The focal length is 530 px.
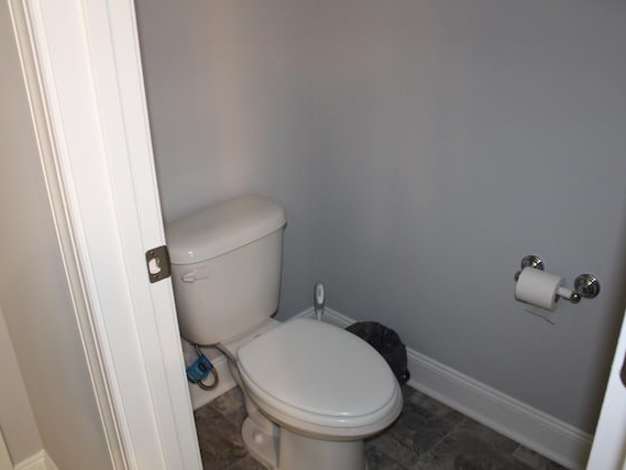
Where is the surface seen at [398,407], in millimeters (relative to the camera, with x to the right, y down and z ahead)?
(239, 482, 1461)

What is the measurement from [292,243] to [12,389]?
108 cm

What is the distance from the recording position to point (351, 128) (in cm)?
195

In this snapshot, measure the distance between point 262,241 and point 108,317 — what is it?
2.82ft

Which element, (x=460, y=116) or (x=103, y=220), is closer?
(x=103, y=220)

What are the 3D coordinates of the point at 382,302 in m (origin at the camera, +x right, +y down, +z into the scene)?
(0.28, 0.27, 2.10)

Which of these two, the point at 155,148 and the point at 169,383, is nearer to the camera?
the point at 169,383

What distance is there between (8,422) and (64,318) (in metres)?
0.78

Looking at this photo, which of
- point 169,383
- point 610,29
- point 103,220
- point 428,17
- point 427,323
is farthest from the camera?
point 427,323

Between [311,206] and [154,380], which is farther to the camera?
[311,206]

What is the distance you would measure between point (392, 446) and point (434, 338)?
0.41 m

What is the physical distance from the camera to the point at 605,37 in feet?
4.24

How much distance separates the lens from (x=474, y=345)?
1832 mm

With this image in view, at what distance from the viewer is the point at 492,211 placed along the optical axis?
1643mm

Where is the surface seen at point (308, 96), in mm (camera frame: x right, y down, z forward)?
(-17, -533, 2018)

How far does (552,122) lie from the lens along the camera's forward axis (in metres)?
1.44

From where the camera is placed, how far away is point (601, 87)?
133 centimetres

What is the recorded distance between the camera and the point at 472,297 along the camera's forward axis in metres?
1.78

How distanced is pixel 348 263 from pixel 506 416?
0.82 metres

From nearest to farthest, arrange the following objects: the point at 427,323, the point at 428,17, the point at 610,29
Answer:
1. the point at 610,29
2. the point at 428,17
3. the point at 427,323

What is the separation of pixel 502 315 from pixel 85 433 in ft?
4.16

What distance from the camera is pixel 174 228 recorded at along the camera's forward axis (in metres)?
1.62

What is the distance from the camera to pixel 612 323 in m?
1.46
